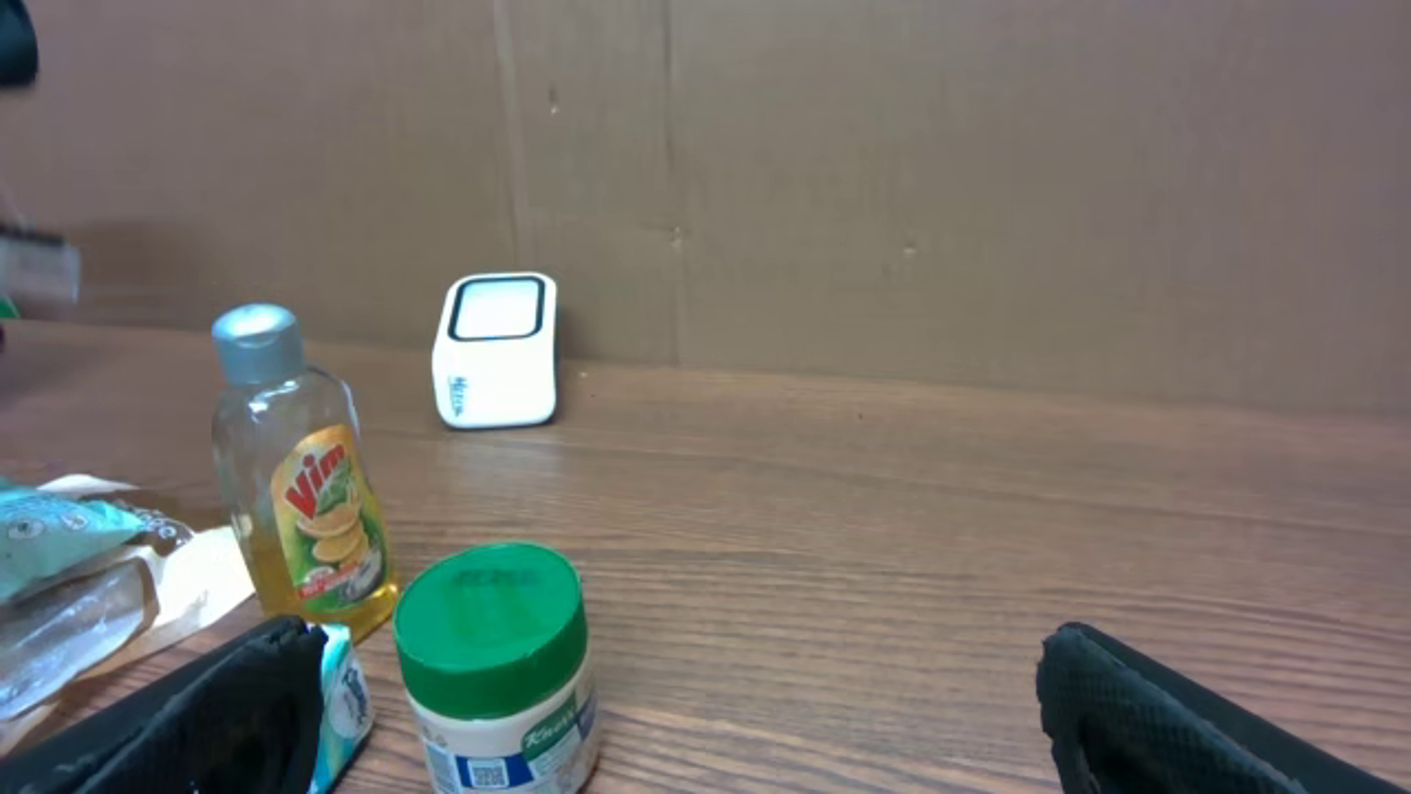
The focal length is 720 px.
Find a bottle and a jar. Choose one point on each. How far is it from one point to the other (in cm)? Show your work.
Bottle: at (305, 514), depth ≈ 31.1 cm
Jar: at (492, 620), depth ≈ 24.5 cm
Gap in the image plane ≈ 10.4 cm
Depth gap = 31.1 - 24.5 = 6.6 cm
Total distance = √(gap in the image plane² + depth gap²) = √(10.4² + 6.6²) = 12.3 cm
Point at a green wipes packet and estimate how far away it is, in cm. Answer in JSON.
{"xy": [345, 726], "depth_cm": 28.1}
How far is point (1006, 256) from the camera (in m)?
0.55
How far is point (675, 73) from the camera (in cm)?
55.5
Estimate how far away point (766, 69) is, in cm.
53.8
